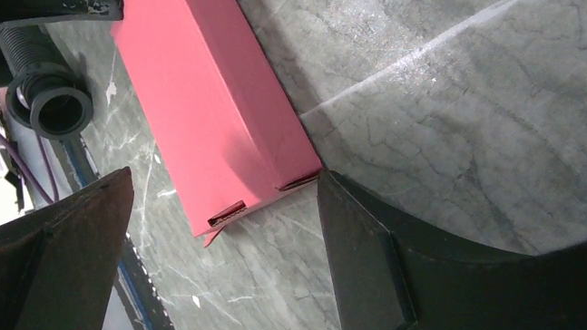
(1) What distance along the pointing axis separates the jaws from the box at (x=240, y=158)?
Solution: I'd say 0.8 centimeters.
